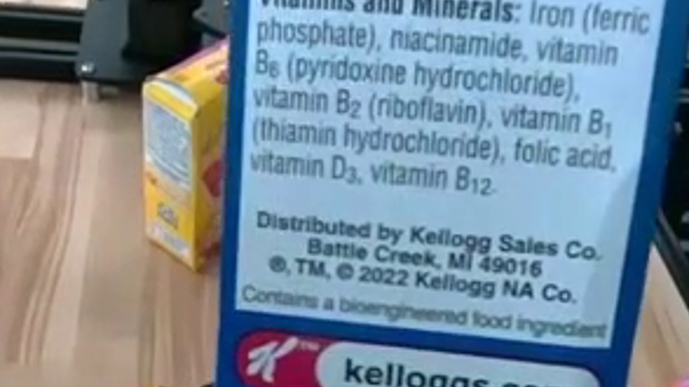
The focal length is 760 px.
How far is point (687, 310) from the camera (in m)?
0.531
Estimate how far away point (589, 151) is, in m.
0.070
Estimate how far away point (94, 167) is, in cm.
52.7
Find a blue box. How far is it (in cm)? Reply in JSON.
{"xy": [453, 90], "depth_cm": 7.0}
